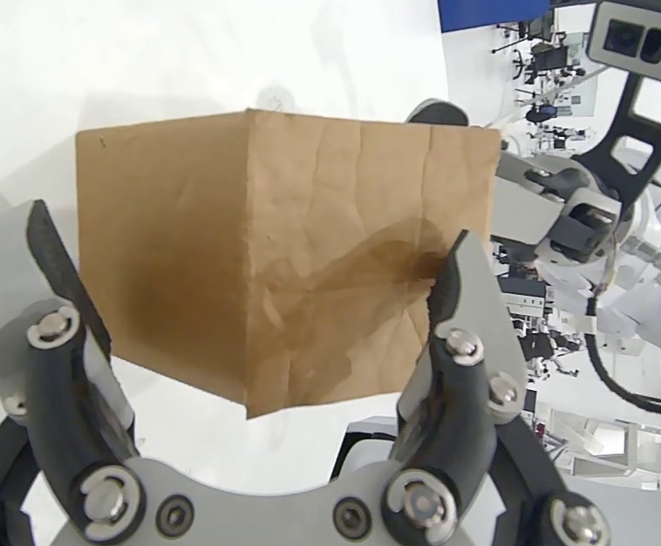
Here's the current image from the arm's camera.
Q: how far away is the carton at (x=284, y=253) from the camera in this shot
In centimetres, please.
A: The carton at (x=284, y=253) sits 10.6 cm from the camera.
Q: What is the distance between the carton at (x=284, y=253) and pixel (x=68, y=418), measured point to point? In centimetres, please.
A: Measured point to point, the carton at (x=284, y=253) and pixel (x=68, y=418) are 5.9 cm apart.
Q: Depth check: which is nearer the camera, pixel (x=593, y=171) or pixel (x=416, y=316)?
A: Comparing pixel (x=593, y=171) and pixel (x=416, y=316), the smaller distance from the camera belongs to pixel (x=416, y=316).
